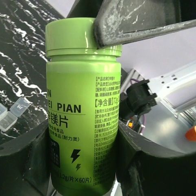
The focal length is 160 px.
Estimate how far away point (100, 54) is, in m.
0.084
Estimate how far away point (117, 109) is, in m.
0.104
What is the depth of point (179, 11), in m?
0.097
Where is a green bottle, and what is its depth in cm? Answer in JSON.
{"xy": [82, 81], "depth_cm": 8.4}
